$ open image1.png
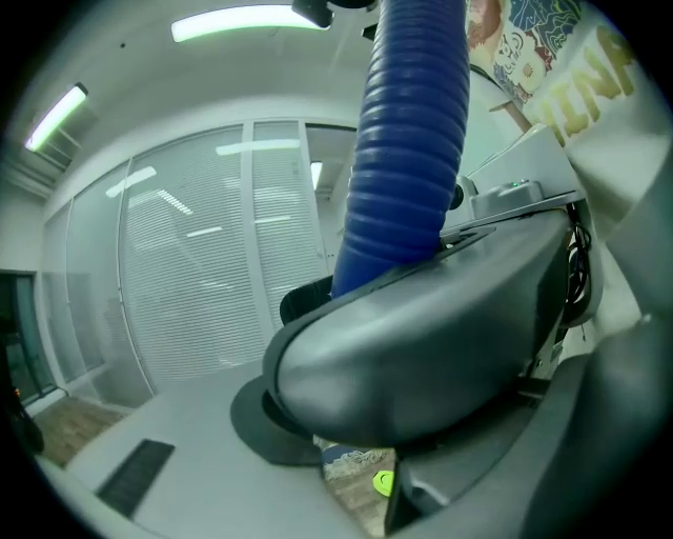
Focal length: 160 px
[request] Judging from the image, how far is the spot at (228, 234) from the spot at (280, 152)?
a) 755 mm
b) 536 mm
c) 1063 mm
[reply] a) 755 mm
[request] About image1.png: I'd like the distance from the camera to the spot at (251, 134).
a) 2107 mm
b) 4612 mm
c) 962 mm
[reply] c) 962 mm
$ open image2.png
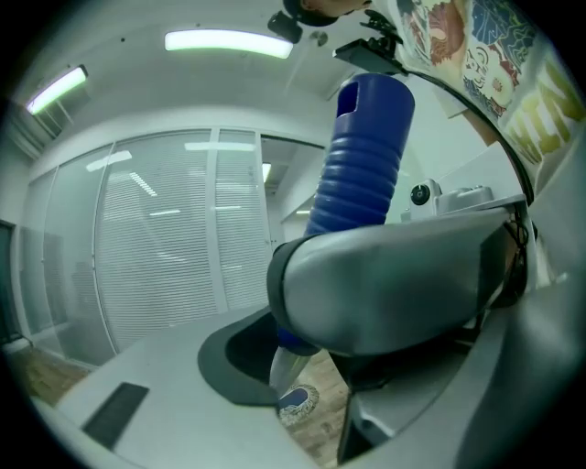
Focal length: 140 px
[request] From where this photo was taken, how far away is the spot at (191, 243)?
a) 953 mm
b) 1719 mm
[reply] a) 953 mm
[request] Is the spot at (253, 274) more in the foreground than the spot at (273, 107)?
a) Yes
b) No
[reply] a) Yes
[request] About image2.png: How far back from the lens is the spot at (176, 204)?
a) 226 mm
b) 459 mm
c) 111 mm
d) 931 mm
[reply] d) 931 mm
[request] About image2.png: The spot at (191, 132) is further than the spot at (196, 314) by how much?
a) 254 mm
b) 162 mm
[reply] b) 162 mm
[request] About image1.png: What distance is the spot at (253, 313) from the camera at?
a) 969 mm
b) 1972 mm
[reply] a) 969 mm
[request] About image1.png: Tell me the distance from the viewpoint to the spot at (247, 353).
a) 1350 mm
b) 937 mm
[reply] b) 937 mm
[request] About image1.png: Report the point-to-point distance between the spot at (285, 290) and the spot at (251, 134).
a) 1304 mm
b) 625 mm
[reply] a) 1304 mm
